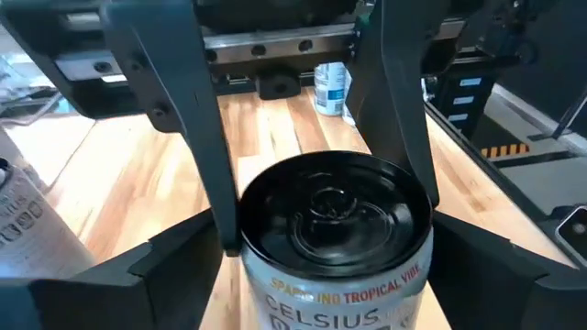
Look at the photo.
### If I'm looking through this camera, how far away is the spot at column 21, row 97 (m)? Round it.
0.56

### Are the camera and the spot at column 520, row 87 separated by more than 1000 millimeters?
yes

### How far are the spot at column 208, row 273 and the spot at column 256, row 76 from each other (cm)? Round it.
9

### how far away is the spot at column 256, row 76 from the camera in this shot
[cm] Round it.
14

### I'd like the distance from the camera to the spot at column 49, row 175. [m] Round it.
0.41

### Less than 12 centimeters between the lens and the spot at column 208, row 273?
yes

